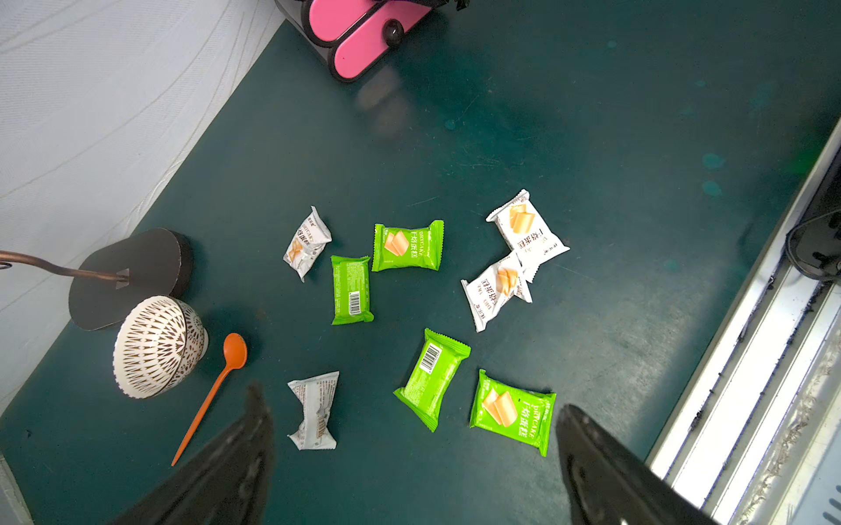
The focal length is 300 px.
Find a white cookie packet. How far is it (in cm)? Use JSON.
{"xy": [489, 292], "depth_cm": 30.9}
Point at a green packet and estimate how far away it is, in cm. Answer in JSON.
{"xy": [442, 354], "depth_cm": 30.5}
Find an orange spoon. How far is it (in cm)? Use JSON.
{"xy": [234, 348], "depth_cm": 37.1}
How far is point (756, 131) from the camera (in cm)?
29.2
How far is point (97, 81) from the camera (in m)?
0.38
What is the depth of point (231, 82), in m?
0.51
